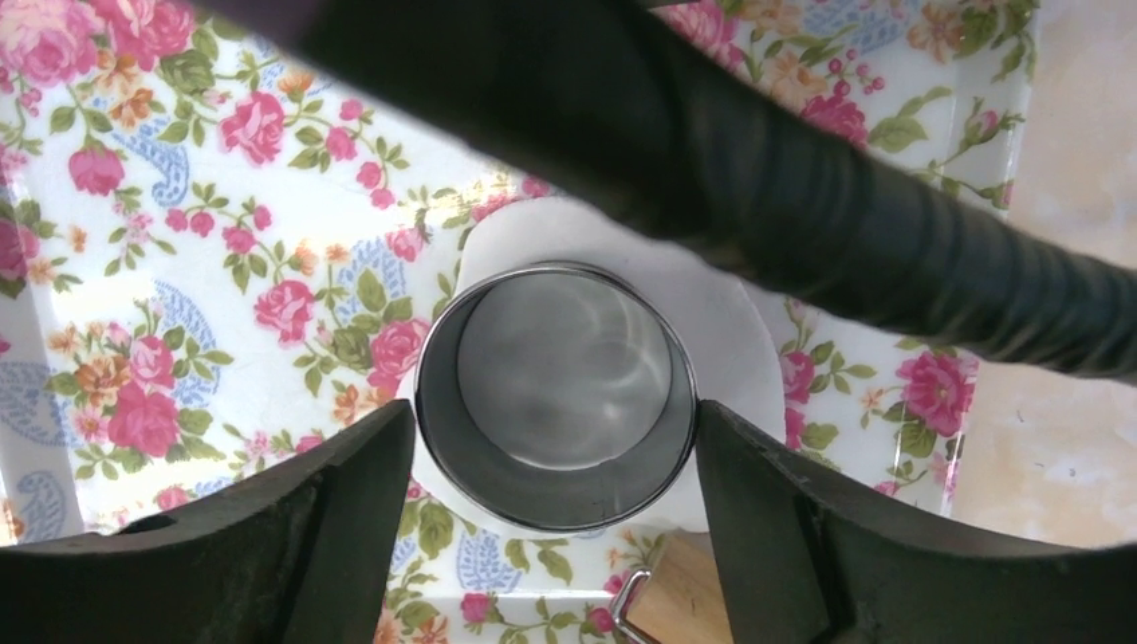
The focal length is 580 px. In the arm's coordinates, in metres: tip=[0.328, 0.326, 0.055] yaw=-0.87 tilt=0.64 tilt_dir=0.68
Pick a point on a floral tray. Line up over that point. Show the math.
Floral tray: pixel (239, 213)
Where the gripper would land: (553, 372)
Gap right in the image ≈ -0.094 m
Gap up in the image ≈ 0.047 m
Image right, in the arm's axes = (cos(yaw), sin(yaw)) = (cos(-0.87), sin(-0.87)) = (0.645, -0.764)
Image up, in the arm's axes = (-sin(yaw), cos(yaw)) = (0.764, 0.645)
Move = gap right × image right + gap up × image up = -0.094 × (0.645, -0.764) + 0.047 × (0.764, 0.645) = (-0.025, 0.102) m
New position = tip + move = (0.328, 0.326) + (-0.025, 0.102) = (0.303, 0.428) m
Length of the move = √((-0.025)² + 0.102²) = 0.105 m
Lined up already (within 0.02 m)? 0.105 ≥ 0.02, so no
